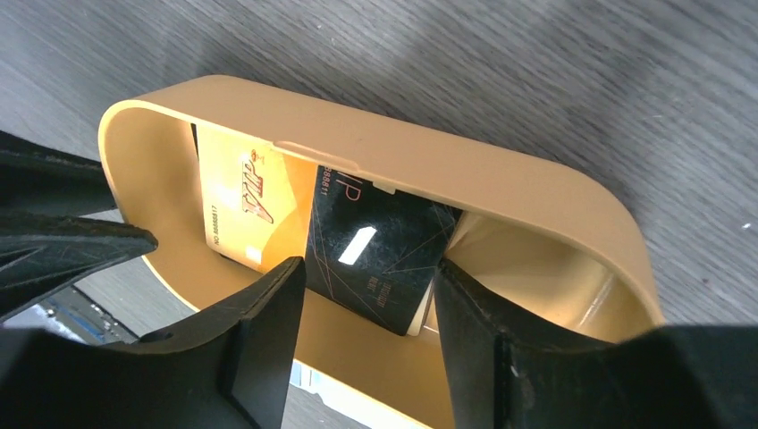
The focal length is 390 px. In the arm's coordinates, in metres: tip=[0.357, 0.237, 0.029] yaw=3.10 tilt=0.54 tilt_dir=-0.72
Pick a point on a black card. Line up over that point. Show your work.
Black card: at (380, 232)
Where the gripper would land: (367, 264)
Gap right in the image ≈ 0.005 m
Gap up in the image ≈ 0.016 m
Image right, in the arm's axes = (cos(yaw), sin(yaw)) = (cos(3.10), sin(3.10)) = (-0.999, 0.042)
Image up, in the arm's axes = (-sin(yaw), cos(yaw)) = (-0.042, -0.999)
Move = gap right * image right + gap up * image up = 0.005 * (-0.999, 0.042) + 0.016 * (-0.042, -0.999) = (-0.006, -0.016) m
New position = tip + move = (0.357, 0.237) + (-0.006, -0.016) = (0.351, 0.221) m
Distance to move = sqrt((-0.006)^2 + (-0.016)^2) = 0.017 m
Lined up before the move (within 0.02 m)? 0.017 < 0.02, so yes
